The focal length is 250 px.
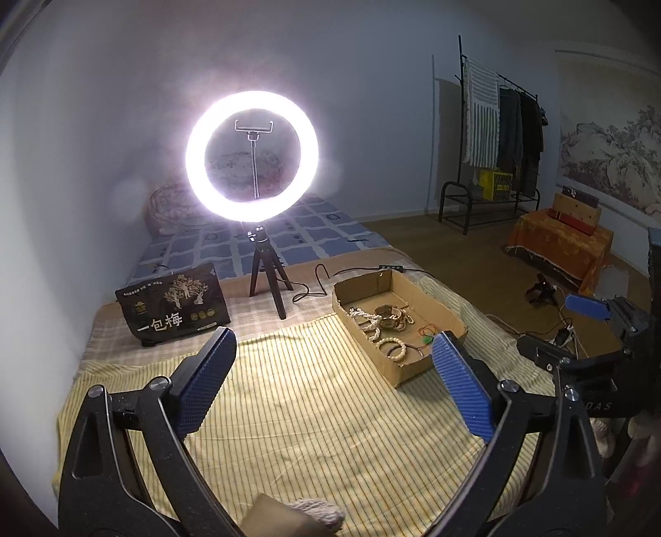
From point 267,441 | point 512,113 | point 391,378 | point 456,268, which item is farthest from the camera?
point 512,113

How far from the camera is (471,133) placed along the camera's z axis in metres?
1.631

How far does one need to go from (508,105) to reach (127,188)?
2.796 metres

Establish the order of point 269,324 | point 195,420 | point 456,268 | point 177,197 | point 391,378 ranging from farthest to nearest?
point 456,268 → point 177,197 → point 269,324 → point 391,378 → point 195,420

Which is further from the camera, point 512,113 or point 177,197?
point 512,113

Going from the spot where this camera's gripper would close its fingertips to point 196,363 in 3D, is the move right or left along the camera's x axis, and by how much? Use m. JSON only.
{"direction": "left", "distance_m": 0.052}

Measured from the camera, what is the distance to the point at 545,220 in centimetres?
133.1

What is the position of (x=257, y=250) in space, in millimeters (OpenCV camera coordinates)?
(-166, -23, 554)

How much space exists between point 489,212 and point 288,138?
8.639 ft

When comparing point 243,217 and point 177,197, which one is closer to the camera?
point 243,217

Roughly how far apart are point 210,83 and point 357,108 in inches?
42.36

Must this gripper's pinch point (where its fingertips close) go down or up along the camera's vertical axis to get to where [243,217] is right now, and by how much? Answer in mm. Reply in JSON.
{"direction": "up", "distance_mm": 120}

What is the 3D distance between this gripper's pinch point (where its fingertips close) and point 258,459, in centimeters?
29.5

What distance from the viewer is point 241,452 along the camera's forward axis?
270 millimetres

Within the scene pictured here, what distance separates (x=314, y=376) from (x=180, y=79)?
178.9 cm

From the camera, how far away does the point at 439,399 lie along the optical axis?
0.345 m

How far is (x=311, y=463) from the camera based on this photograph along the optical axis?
0.265 metres

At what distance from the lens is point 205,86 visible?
1.199 m

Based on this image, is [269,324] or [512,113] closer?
[269,324]

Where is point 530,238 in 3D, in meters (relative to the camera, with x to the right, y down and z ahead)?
(1.344, -0.154, 1.335)

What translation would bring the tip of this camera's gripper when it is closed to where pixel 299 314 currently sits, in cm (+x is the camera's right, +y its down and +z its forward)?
(-7.2, 8.6, 43.5)

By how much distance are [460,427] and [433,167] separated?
7.479 feet

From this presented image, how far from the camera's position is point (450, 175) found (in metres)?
2.231

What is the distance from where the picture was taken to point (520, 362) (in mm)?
380

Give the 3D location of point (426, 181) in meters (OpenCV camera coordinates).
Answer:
(0.875, -0.738, 2.168)

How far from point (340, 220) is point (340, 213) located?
10.3cm

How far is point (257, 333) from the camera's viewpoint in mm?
504
